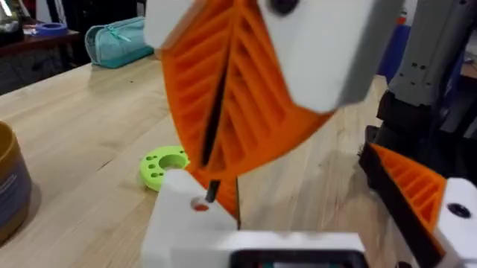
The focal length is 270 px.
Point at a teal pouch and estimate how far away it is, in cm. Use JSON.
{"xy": [119, 41], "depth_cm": 65.7}
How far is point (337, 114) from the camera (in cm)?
58.2
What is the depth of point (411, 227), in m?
0.172
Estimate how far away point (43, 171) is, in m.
0.369
